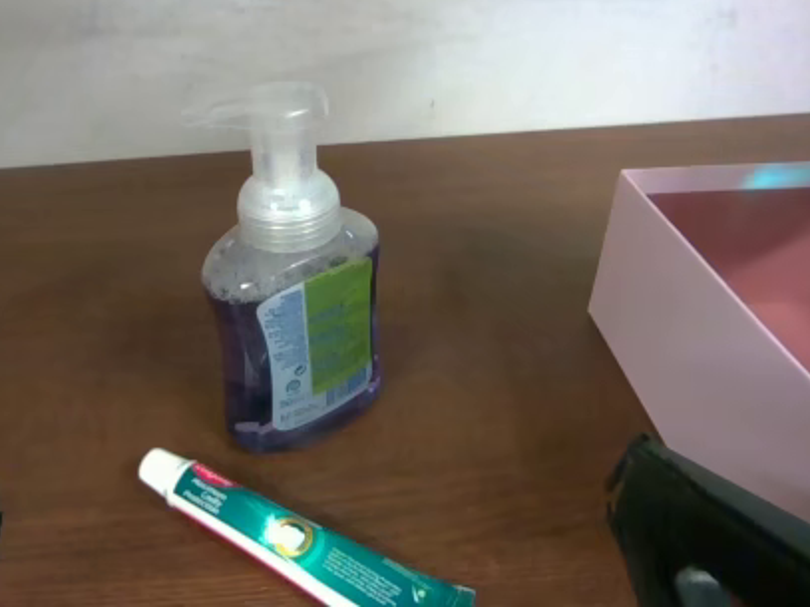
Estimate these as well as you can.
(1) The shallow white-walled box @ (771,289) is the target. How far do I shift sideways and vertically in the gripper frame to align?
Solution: right: 267 mm, then down: 112 mm
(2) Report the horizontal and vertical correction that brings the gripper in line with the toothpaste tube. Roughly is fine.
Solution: right: 8 mm, then down: 140 mm
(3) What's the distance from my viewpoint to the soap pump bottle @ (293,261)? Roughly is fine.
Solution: 255 mm
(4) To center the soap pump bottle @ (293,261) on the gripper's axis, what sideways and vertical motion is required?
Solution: left: 6 mm, then down: 45 mm
